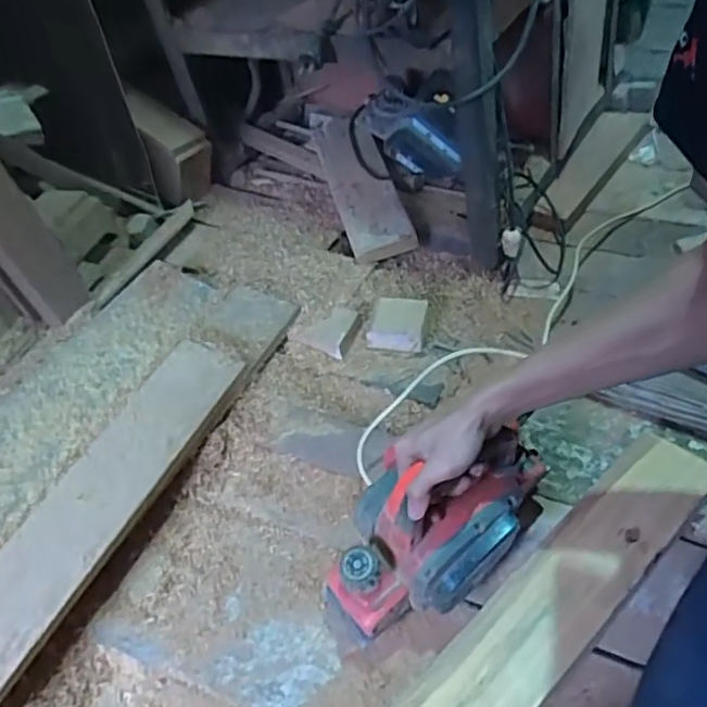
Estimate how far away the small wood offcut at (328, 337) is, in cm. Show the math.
Edges: (344, 307), (321, 353)
Physical size ~ 7.7 cm
Size in the image = sqrt((344 - 321)**2 + (353 - 307)**2) = 51 px
Focal length ~ 620 px
Depth = focal length * physical size / size in the image = 620 * 7.7 / 51 = 93.6 cm
